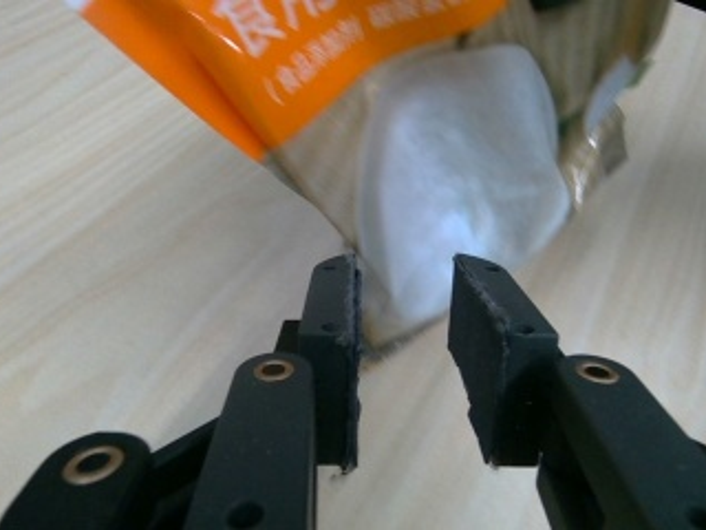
- Estimate how far from the lens the point at (312, 343) is. Answer in a sentence.
- Its depth is about 3.0 in.
- Tell me the distance from the camera to the point at (173, 343). Tell me briefly.
- Somewhere near 6.4 in.
- camera to the point at (252, 241) distance pls
Tell me briefly.
- 7.5 in or so.
- Which of the point at (91, 285) and the point at (80, 151) is the camera farther from? Answer in a sentence.
- The farther one is the point at (80, 151).
- From the camera's point of view, which is nearer: the point at (274, 197) or the point at (47, 345)? Answer in a sentence.
- The point at (47, 345) is closest.
- how far is it the point at (173, 343) to the point at (91, 285)
Answer in a sentence.
- They're about 1.5 in apart.
- Distance between the point at (312, 343) and the point at (274, 197) please
Tell me briefly.
- Looks like 5.4 in.
